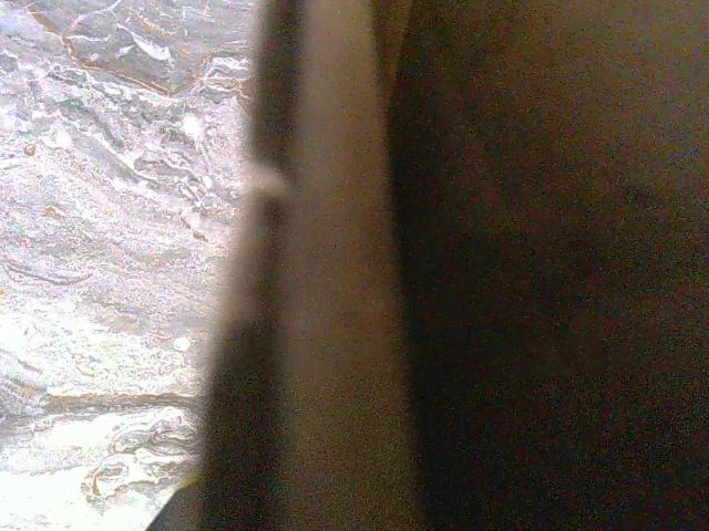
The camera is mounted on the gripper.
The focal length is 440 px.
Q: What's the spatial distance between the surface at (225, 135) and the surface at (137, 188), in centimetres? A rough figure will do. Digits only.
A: 8
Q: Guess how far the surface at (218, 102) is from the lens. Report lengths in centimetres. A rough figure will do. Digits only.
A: 36
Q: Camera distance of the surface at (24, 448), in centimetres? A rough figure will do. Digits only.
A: 27
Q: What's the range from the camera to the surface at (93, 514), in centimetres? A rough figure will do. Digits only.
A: 28
